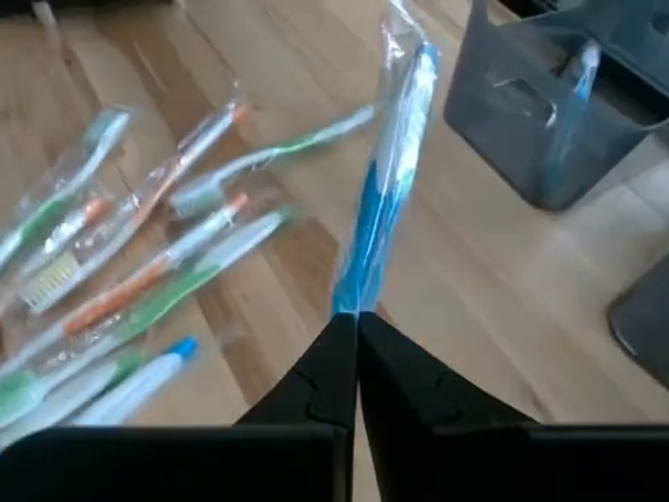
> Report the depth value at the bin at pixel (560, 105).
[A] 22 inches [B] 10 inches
B
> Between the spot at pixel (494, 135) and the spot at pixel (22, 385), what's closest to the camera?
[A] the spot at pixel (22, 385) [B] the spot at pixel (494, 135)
A
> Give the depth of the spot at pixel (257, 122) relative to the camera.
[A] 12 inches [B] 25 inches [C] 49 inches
A
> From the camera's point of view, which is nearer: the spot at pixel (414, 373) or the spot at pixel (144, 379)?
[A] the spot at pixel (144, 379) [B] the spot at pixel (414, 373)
B
